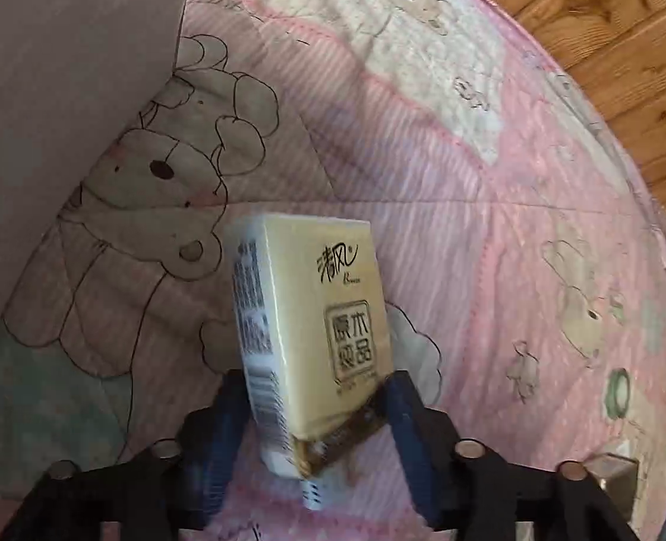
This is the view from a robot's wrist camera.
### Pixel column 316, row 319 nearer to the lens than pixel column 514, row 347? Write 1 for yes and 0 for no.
1

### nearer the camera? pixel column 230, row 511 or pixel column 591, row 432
pixel column 230, row 511

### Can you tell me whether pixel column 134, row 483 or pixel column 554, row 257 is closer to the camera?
pixel column 134, row 483

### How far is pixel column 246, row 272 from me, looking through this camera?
approximately 10.0 cm

